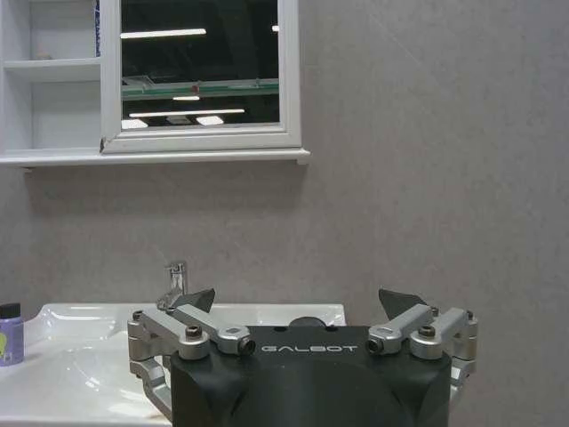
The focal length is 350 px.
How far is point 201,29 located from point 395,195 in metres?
0.63

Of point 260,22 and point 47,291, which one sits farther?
point 47,291

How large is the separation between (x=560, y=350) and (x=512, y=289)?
194 millimetres

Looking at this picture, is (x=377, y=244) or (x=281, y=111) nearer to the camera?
(x=281, y=111)

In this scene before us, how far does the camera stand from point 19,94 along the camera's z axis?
2.966 feet

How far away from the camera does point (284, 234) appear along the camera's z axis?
0.91 metres

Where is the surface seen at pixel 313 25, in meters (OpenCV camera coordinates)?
(0.088, -0.495, 0.896)

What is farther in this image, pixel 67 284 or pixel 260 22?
pixel 67 284

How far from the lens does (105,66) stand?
824 mm

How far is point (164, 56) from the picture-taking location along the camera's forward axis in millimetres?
845

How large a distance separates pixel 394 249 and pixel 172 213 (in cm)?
59.0

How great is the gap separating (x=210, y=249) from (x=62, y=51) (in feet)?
2.19

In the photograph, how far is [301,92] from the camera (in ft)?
2.95

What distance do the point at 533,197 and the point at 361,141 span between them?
0.46 metres

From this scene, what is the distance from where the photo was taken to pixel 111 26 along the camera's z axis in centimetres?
82.1

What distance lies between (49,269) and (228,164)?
1.887 ft

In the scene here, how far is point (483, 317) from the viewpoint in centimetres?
87.1

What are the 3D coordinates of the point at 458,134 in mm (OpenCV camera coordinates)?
(456, -207, 879)

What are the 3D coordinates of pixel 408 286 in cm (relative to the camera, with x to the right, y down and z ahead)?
(33.4, 18.3, 89.5)

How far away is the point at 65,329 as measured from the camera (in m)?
0.89

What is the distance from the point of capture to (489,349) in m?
0.89
